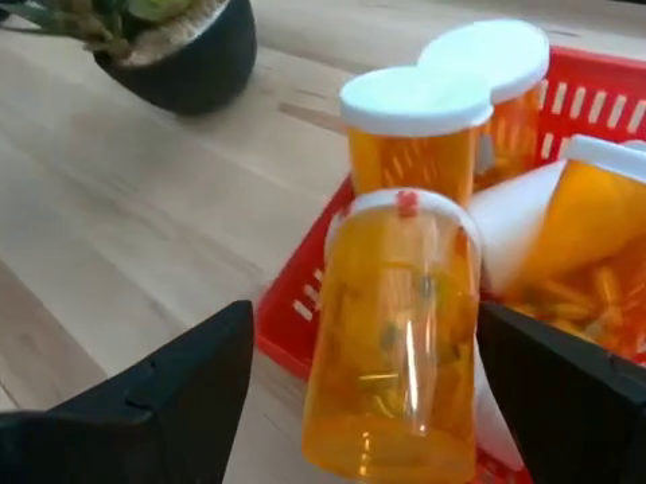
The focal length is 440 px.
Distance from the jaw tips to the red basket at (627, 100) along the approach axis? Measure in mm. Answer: 78 mm.
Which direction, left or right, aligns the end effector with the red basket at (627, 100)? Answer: Right.
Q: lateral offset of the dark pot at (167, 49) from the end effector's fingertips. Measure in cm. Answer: 10.1 cm to the left.
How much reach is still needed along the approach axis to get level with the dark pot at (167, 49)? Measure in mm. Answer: 164 mm.
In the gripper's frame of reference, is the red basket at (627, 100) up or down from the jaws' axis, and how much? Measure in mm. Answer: 48 mm up.
